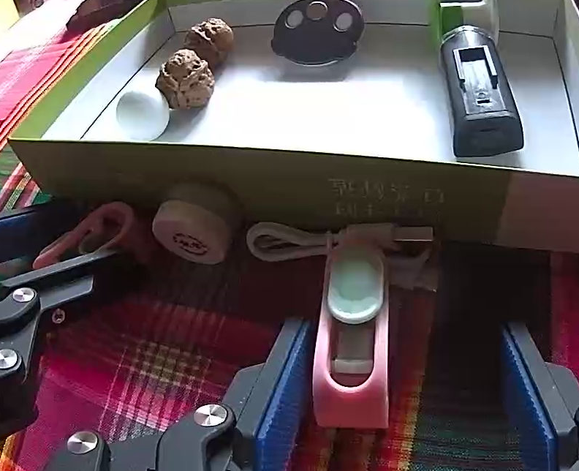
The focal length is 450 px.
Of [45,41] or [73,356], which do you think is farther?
[45,41]

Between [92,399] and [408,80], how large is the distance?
182 mm

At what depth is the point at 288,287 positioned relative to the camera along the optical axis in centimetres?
14.3

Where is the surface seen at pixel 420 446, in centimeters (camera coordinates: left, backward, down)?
(-3.1, -10.5, 5.6)

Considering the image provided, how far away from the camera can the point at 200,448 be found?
7.5 centimetres

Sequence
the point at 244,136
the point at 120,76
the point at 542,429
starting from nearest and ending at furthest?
the point at 542,429, the point at 244,136, the point at 120,76

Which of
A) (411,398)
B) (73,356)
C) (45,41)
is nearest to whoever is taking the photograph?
(411,398)

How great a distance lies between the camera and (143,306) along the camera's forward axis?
0.152 m

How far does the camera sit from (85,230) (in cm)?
15.6

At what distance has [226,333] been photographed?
0.139 meters

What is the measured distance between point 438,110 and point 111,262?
0.140 m

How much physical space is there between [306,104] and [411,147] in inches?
2.15

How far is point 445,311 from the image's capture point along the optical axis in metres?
0.126

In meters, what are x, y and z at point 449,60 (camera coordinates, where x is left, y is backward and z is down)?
(-0.064, -0.166, -0.073)

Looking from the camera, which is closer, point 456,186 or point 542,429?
point 542,429

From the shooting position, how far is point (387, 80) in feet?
0.631

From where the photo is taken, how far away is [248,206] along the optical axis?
0.148m

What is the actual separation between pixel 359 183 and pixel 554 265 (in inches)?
2.67

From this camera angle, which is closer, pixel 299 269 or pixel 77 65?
pixel 299 269

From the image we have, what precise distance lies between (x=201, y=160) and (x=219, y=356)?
0.196 feet

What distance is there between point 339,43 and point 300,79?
0.025 meters

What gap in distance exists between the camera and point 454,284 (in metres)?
0.130

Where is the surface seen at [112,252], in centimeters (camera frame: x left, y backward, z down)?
(6.1, -14.6, 0.6)
